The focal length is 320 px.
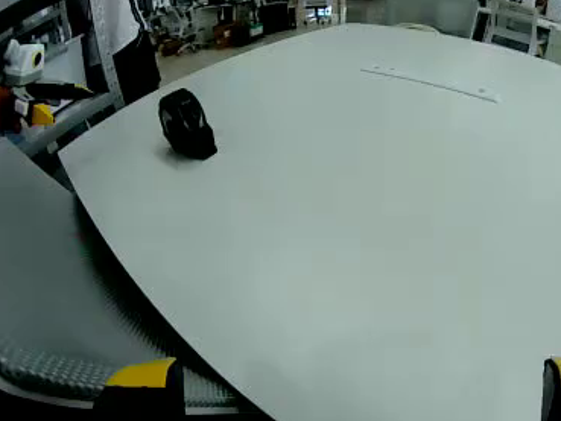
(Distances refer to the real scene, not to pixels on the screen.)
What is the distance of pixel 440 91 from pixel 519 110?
0.15 m

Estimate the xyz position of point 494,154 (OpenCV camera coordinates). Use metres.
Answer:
(0.269, -0.075, 0.340)

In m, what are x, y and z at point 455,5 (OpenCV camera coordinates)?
(0.657, -0.868, 0.985)

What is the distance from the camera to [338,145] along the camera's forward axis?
401 mm

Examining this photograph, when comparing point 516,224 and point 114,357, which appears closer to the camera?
point 114,357

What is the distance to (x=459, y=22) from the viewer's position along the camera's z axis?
3.256 ft

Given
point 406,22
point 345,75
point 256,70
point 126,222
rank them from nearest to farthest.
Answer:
point 126,222, point 345,75, point 256,70, point 406,22

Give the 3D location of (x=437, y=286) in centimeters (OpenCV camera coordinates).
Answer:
(11.9, 6.0, 22.3)

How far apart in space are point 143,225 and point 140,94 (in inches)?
43.23

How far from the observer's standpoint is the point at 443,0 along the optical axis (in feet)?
3.34

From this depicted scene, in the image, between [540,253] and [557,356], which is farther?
[540,253]

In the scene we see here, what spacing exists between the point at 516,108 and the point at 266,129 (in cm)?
43.6

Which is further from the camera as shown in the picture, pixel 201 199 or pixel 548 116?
pixel 548 116

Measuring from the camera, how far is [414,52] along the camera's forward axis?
729mm

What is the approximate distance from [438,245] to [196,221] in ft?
0.79

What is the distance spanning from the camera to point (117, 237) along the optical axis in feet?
1.11

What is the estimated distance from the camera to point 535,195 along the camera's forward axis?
273 mm

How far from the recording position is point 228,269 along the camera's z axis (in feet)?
0.91

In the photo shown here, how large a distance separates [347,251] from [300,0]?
18.611 ft

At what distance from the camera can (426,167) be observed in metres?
0.34

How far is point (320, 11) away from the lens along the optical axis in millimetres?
4910

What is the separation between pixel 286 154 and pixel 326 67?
0.37 meters

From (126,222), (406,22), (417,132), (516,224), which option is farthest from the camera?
(406,22)
